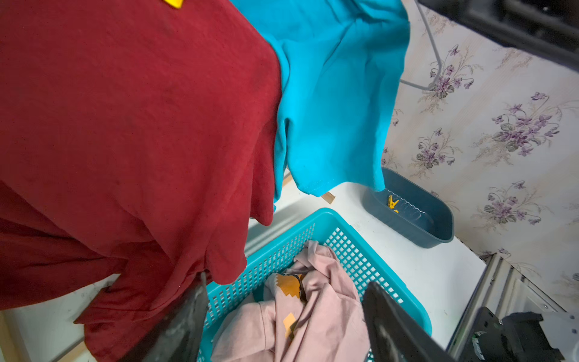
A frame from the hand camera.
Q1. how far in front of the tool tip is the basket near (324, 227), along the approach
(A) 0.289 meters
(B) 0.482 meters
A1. (A)

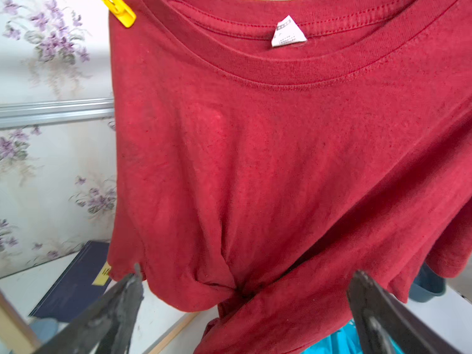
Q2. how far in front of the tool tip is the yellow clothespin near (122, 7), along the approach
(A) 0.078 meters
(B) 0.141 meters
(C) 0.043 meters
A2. (B)

